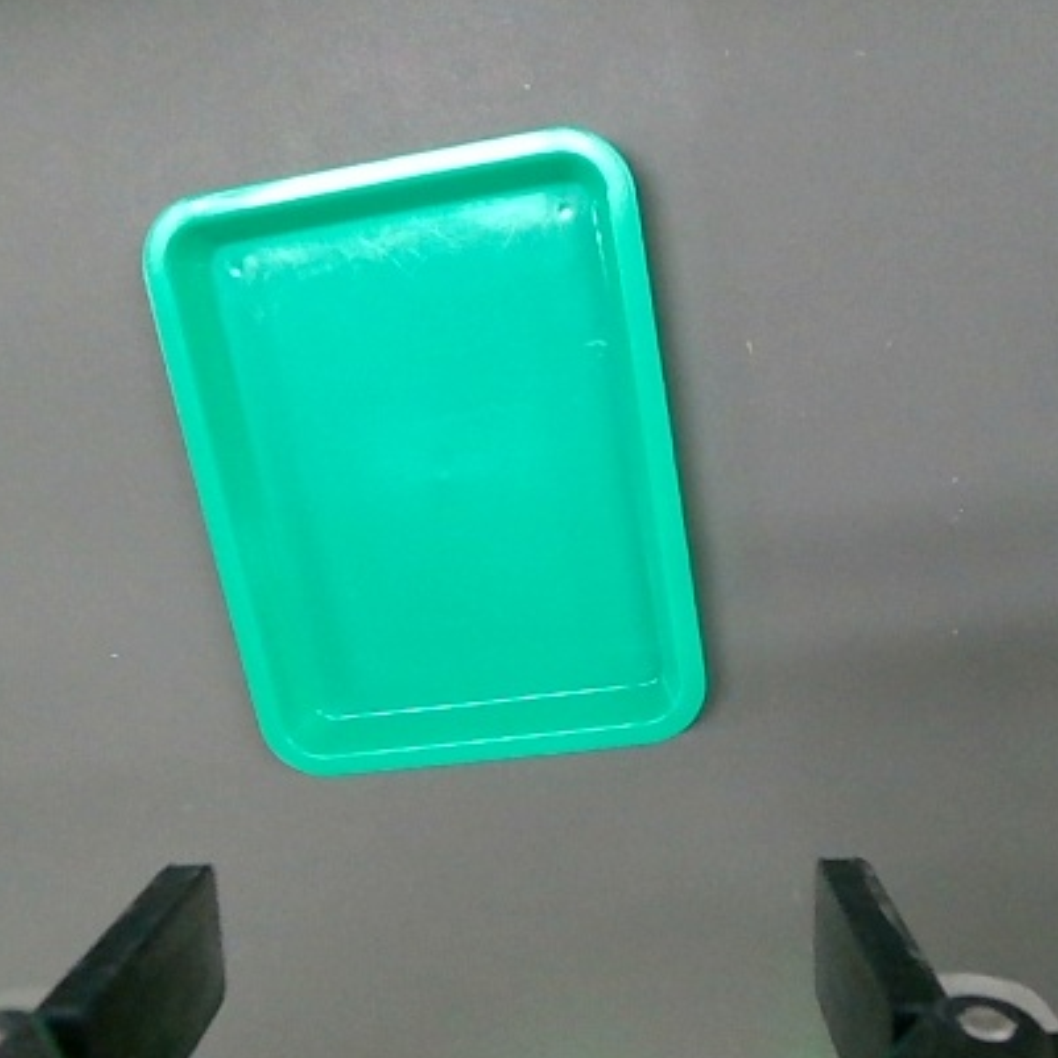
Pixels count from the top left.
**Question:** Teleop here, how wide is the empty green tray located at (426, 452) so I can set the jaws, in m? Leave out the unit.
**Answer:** 0.267

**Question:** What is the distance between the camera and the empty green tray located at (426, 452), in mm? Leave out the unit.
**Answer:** 582

